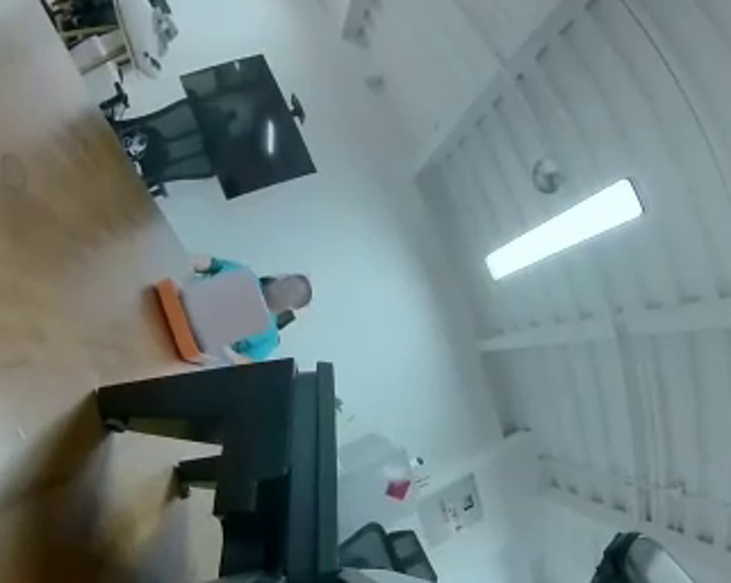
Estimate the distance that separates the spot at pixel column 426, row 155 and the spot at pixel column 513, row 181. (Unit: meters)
I'd say 0.821 meters.
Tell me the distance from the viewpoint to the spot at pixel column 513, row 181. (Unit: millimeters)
Approximately 2436 millimeters.
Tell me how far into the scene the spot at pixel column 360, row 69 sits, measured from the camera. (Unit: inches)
The depth is 129.8 inches.
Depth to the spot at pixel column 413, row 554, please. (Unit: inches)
Estimated at 51.5 inches.
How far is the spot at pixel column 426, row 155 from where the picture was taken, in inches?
Maybe 117.0 inches.
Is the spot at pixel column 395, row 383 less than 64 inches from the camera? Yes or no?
No
